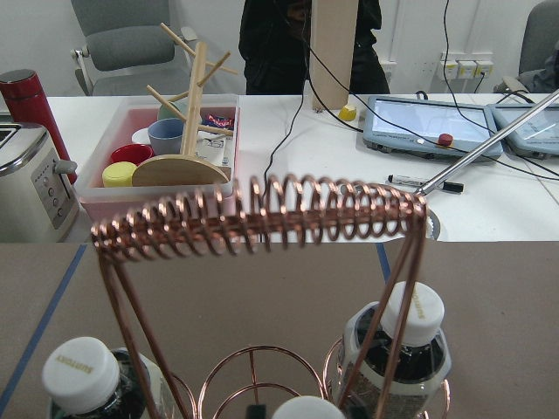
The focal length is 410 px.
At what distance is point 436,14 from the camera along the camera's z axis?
218.4cm

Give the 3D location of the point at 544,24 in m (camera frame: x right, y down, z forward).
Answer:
(1.012, -0.716, 1.537)

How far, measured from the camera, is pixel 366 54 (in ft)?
4.18

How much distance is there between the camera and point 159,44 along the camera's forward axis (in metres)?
2.05

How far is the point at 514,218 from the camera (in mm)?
743

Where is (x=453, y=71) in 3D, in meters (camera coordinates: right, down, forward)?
(1.013, -0.816, 2.355)

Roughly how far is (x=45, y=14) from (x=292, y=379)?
236.7 cm

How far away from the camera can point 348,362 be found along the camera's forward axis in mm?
239

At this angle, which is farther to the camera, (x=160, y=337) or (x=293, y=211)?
(x=160, y=337)

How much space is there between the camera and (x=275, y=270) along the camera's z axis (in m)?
0.52

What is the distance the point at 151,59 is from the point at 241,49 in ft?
3.12

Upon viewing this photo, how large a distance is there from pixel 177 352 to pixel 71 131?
76.8 cm

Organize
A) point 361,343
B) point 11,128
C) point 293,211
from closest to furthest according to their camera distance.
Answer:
point 293,211
point 361,343
point 11,128

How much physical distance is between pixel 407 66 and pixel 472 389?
90.06 inches

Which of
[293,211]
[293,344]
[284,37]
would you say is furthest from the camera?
[284,37]

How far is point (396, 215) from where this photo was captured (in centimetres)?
11.4

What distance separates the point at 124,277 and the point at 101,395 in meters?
0.09

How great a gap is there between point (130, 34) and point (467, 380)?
2.13 meters

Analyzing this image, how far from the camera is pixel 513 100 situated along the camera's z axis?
107.9 centimetres

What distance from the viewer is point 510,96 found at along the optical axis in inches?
43.69

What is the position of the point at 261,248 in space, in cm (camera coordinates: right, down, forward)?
(-2.4, 5.0, 54.4)

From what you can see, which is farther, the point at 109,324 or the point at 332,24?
the point at 332,24
